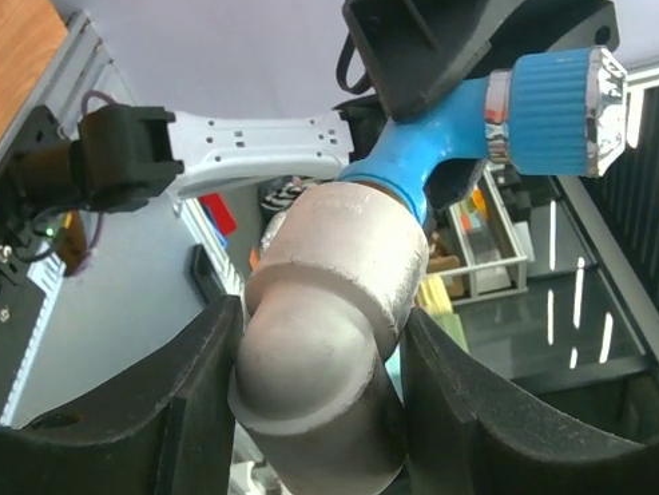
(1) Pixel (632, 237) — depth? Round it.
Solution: 441 cm
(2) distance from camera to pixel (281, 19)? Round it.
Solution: 75 cm
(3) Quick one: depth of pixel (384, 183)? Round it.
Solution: 16 cm
